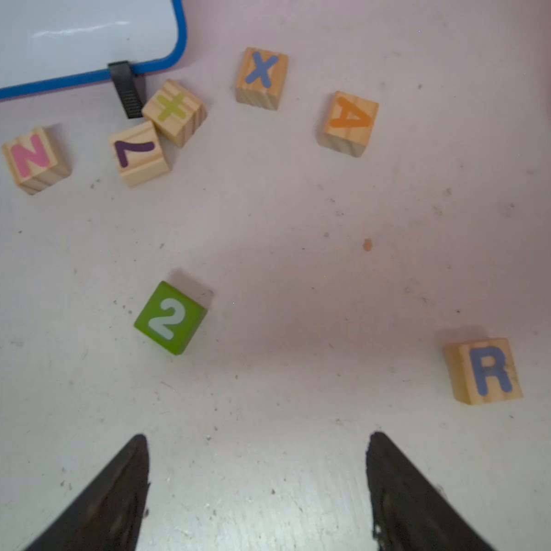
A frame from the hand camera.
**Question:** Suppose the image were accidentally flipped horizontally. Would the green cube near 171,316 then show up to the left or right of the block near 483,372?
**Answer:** Right.

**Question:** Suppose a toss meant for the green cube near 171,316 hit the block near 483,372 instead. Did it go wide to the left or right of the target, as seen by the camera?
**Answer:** Right.

